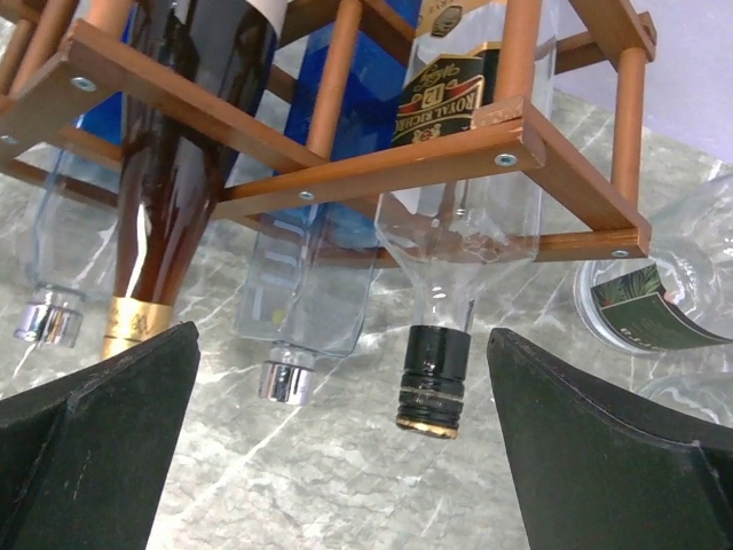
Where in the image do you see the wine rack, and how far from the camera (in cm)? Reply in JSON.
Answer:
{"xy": [403, 155], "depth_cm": 19.4}

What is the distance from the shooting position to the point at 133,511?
0.108m

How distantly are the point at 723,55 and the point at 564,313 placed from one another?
0.212 meters

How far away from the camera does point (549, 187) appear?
20.8 centimetres

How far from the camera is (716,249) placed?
26.0 cm

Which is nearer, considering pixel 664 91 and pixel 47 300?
pixel 47 300

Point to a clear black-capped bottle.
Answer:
(443,264)

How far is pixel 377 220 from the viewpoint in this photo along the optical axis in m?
0.246

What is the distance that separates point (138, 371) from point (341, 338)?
0.200m

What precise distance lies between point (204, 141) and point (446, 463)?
27.2 cm

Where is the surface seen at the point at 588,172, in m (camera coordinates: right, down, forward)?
(0.088, -0.041, 0.197)

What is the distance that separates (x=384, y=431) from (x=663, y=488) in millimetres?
317

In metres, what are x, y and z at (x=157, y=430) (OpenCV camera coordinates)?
(-0.051, 0.038, 0.120)

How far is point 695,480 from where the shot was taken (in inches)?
2.24

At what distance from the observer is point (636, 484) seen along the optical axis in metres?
0.069

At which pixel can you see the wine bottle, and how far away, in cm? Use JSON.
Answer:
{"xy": [174, 160], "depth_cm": 24.8}

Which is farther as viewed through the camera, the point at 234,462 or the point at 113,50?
the point at 234,462

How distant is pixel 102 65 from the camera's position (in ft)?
0.569

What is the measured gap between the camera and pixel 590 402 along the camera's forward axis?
0.285 feet

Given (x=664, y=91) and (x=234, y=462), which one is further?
(x=664, y=91)
